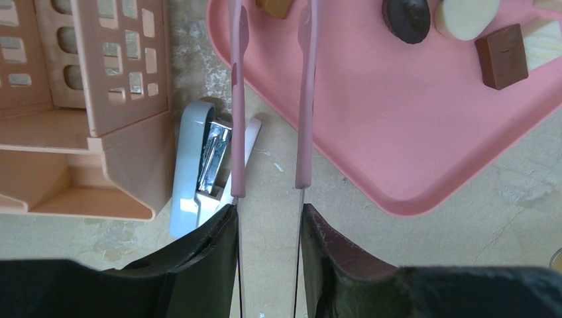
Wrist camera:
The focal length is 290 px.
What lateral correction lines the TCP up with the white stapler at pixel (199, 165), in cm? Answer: Left: 5.0 centimetres
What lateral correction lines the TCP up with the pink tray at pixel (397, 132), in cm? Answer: Right: 9.2 centimetres
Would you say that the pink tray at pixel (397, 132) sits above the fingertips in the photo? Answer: Yes
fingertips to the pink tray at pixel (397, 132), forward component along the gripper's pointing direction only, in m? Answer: 0.077 metres
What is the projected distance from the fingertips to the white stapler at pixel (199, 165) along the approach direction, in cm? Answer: 4.6 centimetres
